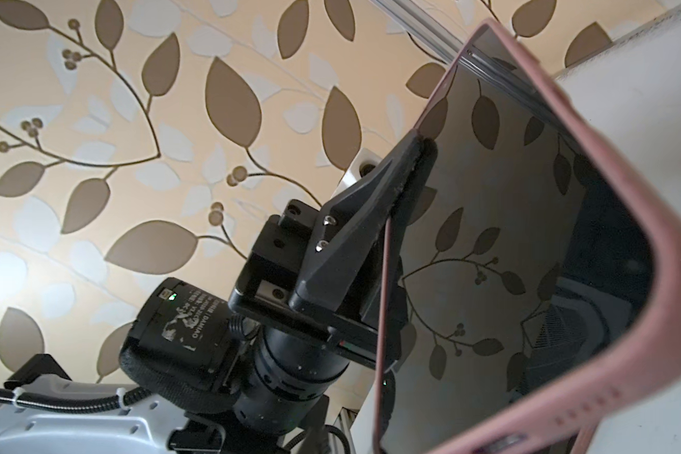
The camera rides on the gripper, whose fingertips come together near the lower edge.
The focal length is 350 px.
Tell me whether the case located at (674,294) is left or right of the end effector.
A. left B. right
B
